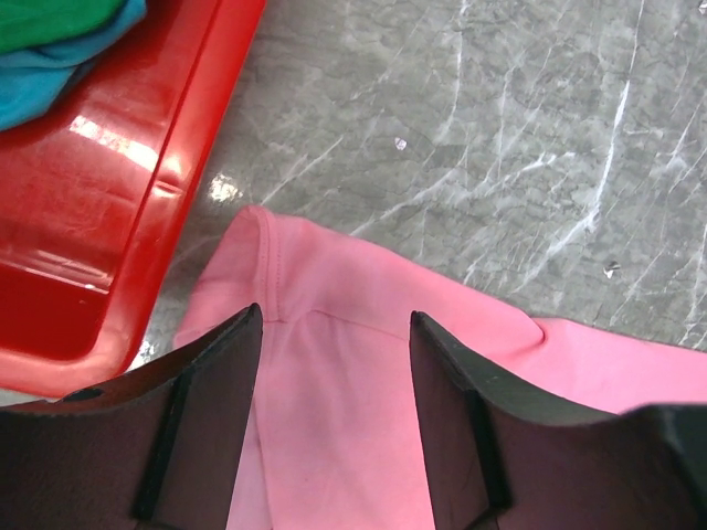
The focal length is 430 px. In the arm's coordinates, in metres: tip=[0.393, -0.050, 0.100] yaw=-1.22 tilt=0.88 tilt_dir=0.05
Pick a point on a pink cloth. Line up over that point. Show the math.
Pink cloth: pixel (333, 457)
Going straight down, the gripper lands at: (290, 293)
Error right in the picture ~ 0.023 m
Error up in the picture ~ -0.091 m
Picture right, in the arm's axes = (cos(yaw), sin(yaw)) = (cos(-1.22), sin(-1.22)) = (0.344, -0.939)
Picture up, in the arm's axes = (-sin(yaw), cos(yaw)) = (0.939, 0.344)
Move = error right * picture right + error up * picture up = 0.023 * (0.344, -0.939) + (-0.091) * (0.939, 0.344) = (-0.078, -0.053) m
New position = tip + move = (0.393, -0.050) + (-0.078, -0.053) = (0.315, -0.103) m
Distance to move = sqrt((-0.078)**2 + (-0.053)**2) = 0.094 m
Lined up to begin with (within 0.02 m)? 0.094 >= 0.02, so no
